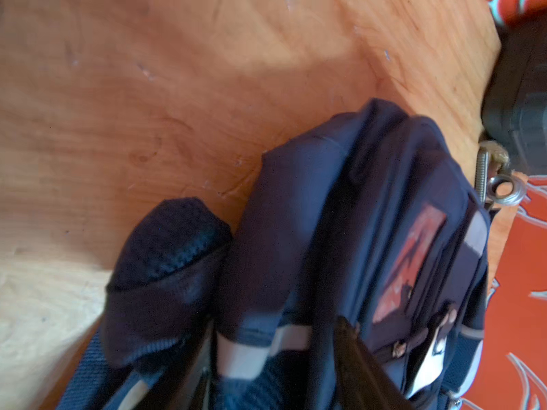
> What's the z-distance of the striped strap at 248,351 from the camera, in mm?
83
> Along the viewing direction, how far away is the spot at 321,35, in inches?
5.6
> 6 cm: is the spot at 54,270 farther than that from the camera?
Yes.
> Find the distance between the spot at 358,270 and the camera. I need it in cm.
10.8
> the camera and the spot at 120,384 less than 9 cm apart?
No.
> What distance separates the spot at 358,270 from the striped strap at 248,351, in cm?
5.8
